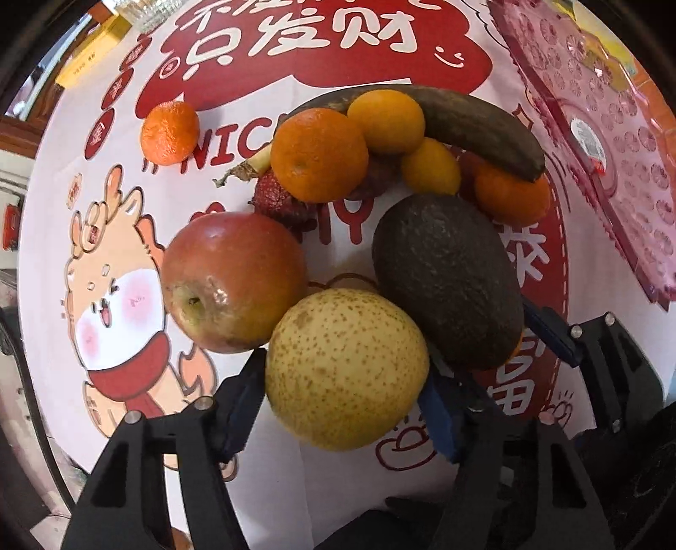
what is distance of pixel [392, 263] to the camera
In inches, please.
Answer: ~3.7 in
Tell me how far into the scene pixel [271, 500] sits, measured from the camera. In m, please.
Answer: ~0.152 m
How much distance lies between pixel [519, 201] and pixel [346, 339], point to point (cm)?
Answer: ~10.6 cm
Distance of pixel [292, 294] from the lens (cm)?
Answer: ~10.5 cm
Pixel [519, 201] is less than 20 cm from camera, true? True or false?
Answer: True
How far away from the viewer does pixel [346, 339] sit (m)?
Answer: ~0.077 m
